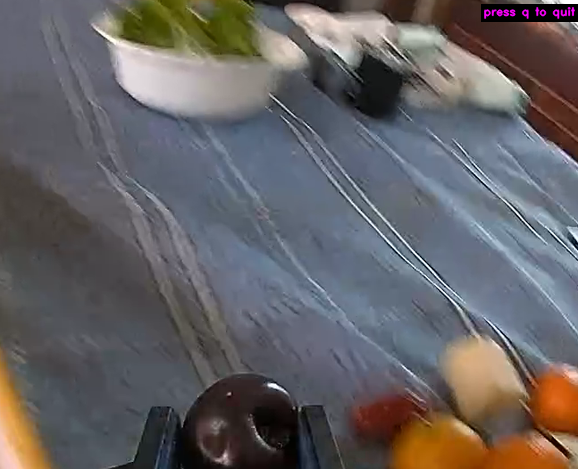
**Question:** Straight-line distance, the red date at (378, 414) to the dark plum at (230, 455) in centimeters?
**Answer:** approx 10.7 centimeters

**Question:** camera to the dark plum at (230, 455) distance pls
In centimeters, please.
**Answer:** About 10.5 centimeters.

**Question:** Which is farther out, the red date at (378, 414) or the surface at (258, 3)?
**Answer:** The surface at (258, 3), it's more distant.

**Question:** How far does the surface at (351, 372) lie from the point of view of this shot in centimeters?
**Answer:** 22.3 centimeters, roughly.

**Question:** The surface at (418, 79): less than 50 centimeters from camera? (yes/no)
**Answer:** no

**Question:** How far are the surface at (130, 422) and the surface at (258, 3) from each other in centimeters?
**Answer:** Around 148.2 centimeters, point to point.

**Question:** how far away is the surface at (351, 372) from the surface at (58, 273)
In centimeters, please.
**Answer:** It comes to 13.4 centimeters.

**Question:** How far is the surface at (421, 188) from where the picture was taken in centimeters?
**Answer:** Somewhere near 38.3 centimeters.

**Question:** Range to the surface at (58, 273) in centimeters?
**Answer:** It's about 22.7 centimeters away.

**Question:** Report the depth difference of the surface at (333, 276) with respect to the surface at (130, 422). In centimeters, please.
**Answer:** 10.2 centimeters more distance.

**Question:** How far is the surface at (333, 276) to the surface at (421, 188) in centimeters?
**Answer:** Somewhere around 13.5 centimeters.

